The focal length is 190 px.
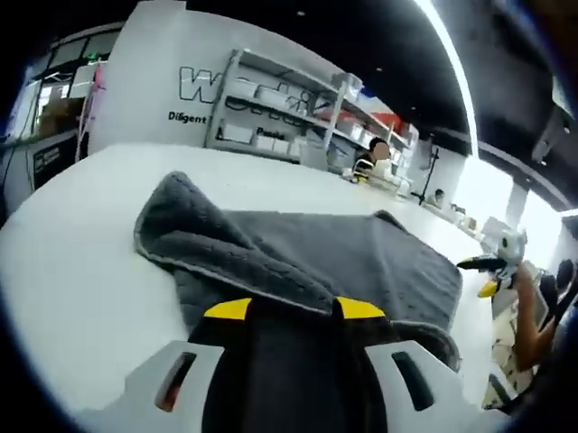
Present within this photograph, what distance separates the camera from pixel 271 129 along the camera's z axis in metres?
2.682

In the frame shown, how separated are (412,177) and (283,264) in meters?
6.124

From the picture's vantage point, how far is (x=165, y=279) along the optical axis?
13.1 cm

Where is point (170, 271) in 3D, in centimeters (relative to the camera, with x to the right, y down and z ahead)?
(-10.8, 4.8, 13.9)

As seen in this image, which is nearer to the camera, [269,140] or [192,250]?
[192,250]

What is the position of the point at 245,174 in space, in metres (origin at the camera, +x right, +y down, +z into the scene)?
(-0.140, -0.127, 0.545)

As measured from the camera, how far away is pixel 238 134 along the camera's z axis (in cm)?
217.8

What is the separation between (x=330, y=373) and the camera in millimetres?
96

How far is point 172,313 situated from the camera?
10.6cm

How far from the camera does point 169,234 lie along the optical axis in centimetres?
15.7

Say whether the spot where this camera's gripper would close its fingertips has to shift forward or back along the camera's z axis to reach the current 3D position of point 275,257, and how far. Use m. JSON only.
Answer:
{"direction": "forward", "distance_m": 0.083}

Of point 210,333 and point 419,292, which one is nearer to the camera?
point 210,333

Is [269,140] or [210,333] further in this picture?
[269,140]

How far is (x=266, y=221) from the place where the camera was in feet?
0.952

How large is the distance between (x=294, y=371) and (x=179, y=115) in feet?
8.814

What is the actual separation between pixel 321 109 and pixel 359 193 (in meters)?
2.737

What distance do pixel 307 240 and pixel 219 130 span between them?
2283 mm

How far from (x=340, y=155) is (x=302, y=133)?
0.855 meters

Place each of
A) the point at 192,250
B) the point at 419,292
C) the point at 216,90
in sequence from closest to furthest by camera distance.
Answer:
the point at 192,250 → the point at 419,292 → the point at 216,90

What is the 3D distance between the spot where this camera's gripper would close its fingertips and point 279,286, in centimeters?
2.3

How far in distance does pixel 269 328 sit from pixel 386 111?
17.830 feet

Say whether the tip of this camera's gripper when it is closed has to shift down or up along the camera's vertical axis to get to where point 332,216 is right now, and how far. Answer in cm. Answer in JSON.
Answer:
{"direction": "up", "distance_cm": 5.2}

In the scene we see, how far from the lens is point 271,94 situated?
209.3 cm

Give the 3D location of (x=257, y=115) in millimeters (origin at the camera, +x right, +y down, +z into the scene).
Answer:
(-505, -1474, 2470)

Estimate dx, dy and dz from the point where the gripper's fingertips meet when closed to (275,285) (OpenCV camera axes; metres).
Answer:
(-0.011, 0.004, 0.022)

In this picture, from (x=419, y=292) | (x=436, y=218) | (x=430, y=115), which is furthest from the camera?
(x=430, y=115)

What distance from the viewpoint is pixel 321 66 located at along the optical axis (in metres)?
2.564
